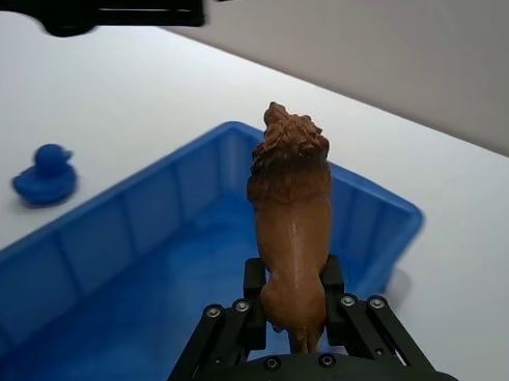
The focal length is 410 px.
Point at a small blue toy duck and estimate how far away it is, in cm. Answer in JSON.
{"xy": [47, 176], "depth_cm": 35.6}
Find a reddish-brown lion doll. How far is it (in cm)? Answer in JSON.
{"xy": [291, 199], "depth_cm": 16.0}
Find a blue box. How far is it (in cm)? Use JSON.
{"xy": [386, 203], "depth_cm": 28.5}
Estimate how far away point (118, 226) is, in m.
0.289
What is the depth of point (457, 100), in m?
0.475
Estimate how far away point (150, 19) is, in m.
0.142
